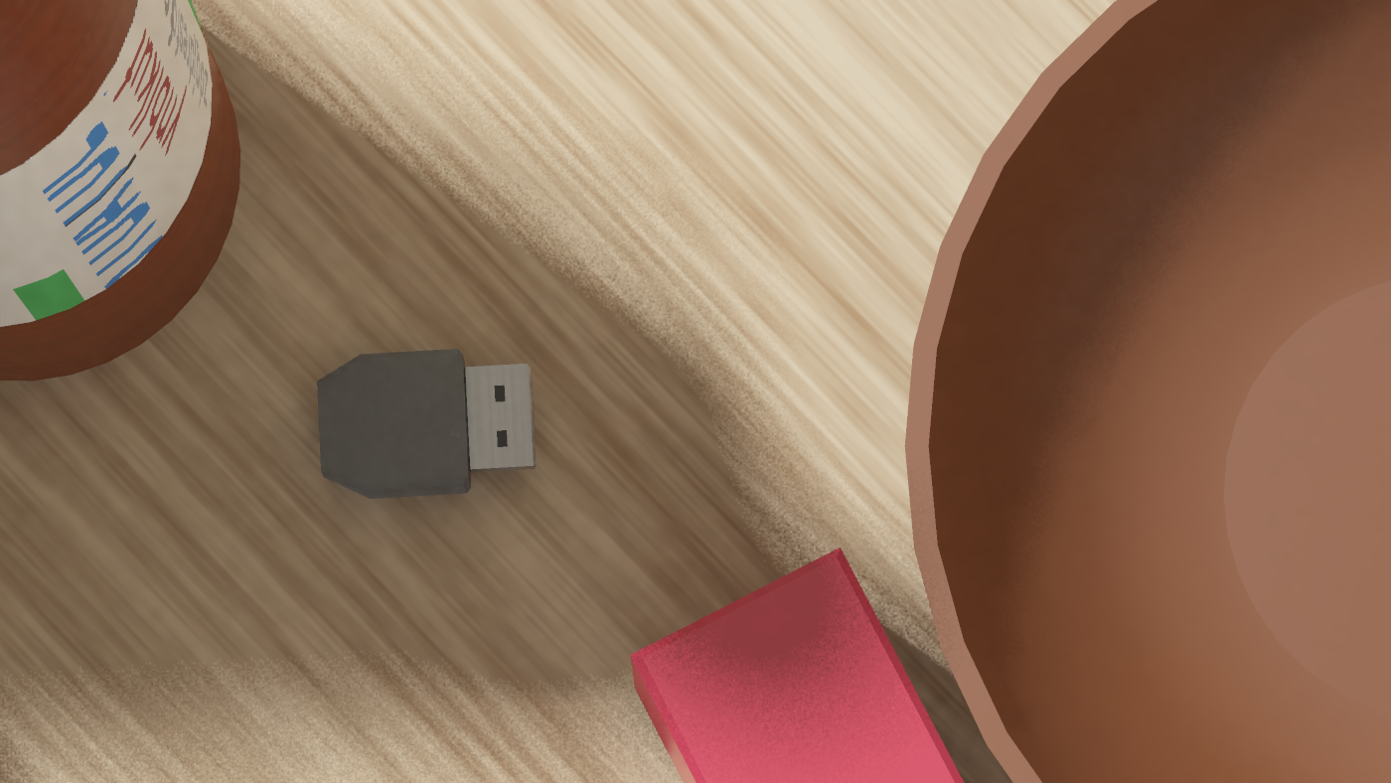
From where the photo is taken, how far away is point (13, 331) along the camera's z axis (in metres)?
0.622

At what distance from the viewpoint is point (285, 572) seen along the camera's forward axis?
2.141 ft

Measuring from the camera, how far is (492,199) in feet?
2.169

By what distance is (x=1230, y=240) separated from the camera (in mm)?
651

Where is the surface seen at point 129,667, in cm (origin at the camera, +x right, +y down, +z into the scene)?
(-7.6, 3.7, 65.0)

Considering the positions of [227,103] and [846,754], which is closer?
[846,754]

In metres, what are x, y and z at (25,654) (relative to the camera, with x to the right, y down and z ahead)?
(-0.090, 0.035, 0.651)

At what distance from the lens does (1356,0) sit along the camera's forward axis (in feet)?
2.087

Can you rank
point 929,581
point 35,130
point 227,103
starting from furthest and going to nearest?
point 227,103 > point 929,581 > point 35,130

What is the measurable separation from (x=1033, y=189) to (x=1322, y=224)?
51mm

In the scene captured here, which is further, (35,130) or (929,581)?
(929,581)

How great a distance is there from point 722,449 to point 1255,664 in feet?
0.254

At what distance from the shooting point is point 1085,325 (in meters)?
0.642

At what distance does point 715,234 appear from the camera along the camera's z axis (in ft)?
2.166

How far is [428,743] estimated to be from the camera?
0.649 meters

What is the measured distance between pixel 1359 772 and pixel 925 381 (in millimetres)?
85

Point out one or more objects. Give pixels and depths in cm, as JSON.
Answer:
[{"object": "plug", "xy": [422, 422], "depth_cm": 64.7}]

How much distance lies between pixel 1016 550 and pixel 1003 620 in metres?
0.012
